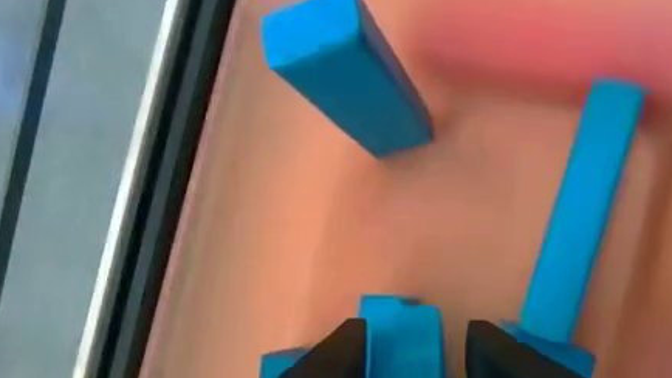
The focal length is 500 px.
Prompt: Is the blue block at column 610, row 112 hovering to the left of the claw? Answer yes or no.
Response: No.

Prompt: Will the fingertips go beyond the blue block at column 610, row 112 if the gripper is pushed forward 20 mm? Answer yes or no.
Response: No.

